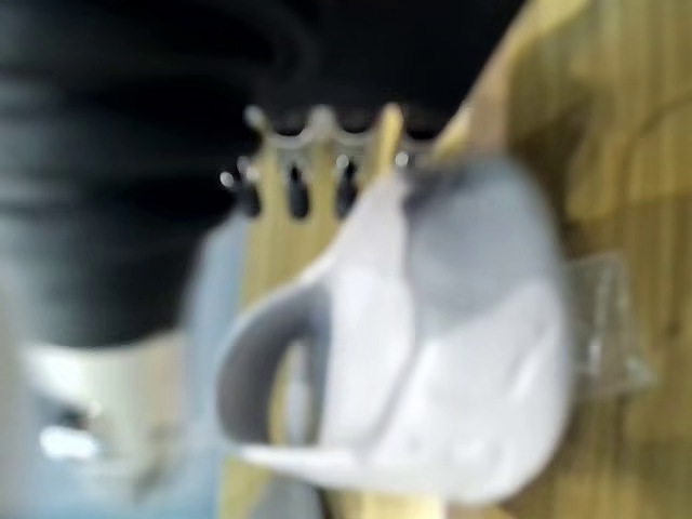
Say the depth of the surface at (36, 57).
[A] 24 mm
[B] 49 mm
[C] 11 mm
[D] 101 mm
B
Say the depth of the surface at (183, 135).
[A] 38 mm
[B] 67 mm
B
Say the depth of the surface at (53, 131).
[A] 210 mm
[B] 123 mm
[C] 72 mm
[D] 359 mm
C
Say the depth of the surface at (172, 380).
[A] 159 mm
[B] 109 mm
A
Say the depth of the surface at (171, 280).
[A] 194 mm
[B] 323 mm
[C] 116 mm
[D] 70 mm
C
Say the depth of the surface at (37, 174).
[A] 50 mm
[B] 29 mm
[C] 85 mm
C
